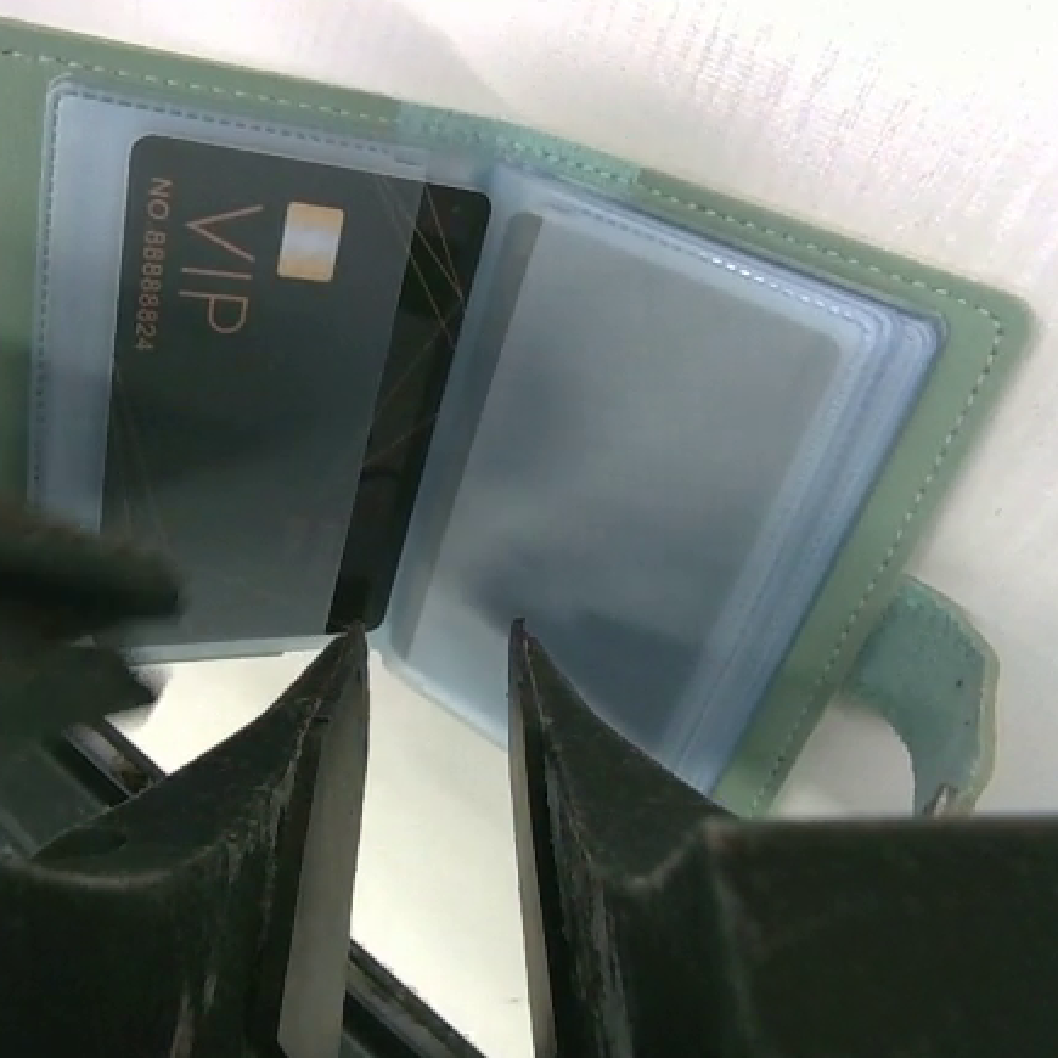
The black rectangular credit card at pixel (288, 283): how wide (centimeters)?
roughly 5.1 cm
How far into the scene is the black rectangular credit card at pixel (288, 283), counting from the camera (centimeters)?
roughly 13.9 cm
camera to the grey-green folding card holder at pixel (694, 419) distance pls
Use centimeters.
roughly 13.9 cm
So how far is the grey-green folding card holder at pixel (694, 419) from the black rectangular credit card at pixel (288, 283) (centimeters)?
roughly 6.2 cm
